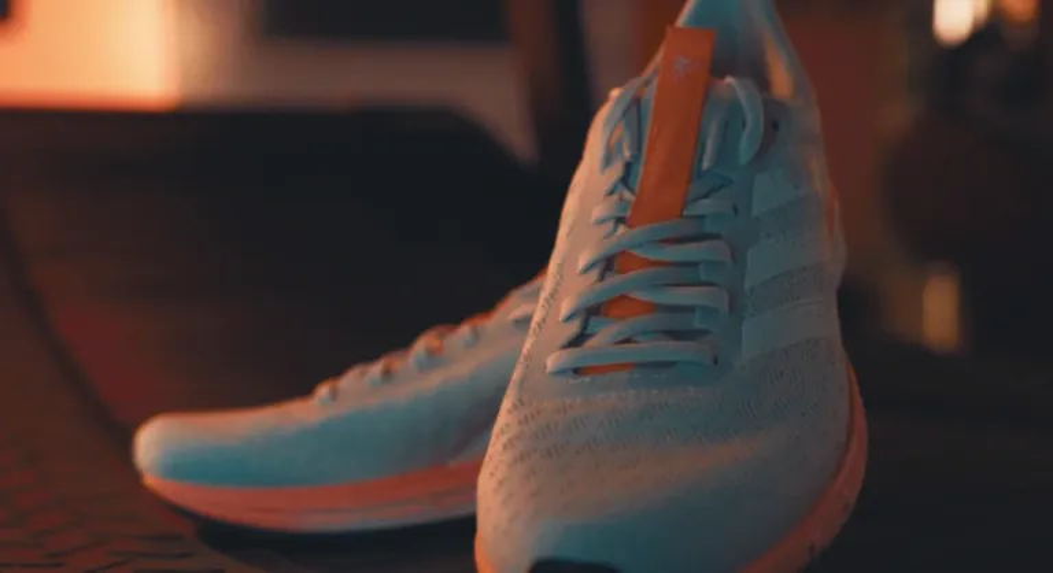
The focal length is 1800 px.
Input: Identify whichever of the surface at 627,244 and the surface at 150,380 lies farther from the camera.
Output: The surface at 150,380
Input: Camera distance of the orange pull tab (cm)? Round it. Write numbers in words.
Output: Seventy-four centimetres
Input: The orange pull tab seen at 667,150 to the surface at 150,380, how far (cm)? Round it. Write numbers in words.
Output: Forty-four centimetres
